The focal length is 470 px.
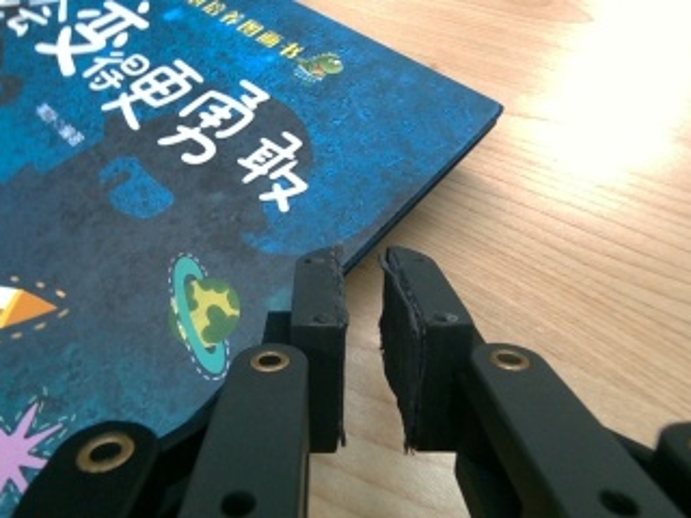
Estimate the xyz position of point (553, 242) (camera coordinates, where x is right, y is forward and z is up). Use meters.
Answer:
(0.064, 0.146, 0.005)

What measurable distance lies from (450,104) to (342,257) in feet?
0.223

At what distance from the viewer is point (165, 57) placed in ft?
0.486

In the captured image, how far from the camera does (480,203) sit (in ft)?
0.506

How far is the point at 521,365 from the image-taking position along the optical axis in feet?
0.226

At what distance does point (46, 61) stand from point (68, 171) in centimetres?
5.2

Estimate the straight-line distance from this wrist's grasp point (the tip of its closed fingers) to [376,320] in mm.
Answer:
22

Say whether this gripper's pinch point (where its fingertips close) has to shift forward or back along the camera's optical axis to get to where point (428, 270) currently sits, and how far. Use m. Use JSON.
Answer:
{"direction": "back", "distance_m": 0.025}

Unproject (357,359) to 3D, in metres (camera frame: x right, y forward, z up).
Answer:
(0.003, 0.127, -0.027)

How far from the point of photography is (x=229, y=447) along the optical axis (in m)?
0.052

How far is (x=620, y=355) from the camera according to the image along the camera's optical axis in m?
0.128

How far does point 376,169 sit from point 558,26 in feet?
0.448

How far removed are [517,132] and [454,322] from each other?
0.122m

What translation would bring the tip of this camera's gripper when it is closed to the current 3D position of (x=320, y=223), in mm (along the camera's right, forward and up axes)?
(-10, 3, 15)

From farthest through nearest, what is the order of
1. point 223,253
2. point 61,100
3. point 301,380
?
point 61,100 → point 223,253 → point 301,380

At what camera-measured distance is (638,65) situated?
190mm

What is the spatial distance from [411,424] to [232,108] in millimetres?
102

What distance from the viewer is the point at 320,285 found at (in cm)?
7.9

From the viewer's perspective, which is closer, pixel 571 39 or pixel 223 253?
pixel 223 253

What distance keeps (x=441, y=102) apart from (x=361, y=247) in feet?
0.185

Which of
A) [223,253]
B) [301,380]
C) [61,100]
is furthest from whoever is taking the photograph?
[61,100]

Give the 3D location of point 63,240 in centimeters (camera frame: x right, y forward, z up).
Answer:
(-6.9, 11.1, 0.5)

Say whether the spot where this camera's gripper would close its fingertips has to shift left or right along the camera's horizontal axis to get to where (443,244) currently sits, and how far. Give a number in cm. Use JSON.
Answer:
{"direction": "right", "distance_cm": 2.7}

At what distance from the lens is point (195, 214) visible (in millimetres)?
116

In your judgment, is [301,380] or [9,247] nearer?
[301,380]

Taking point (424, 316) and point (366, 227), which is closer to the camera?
point (424, 316)

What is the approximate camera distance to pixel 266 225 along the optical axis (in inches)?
4.51
